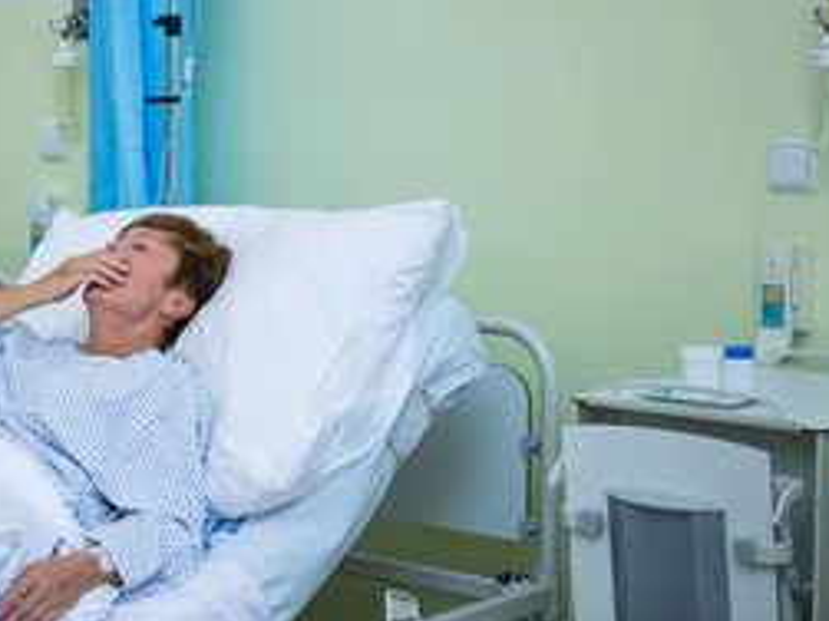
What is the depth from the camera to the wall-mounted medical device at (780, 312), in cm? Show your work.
Edge pixels: (775, 244), (774, 365)
Real span across the line of sight ≈ 18.1 cm
Span in pixels = √((775 − 774)² + (365 − 244)²) = 121 px
Focal length ≈ 2000 px
Distance = focal length × real span ÷ span in pixels = 2000 × 18.1 ÷ 121 = 299.2 cm
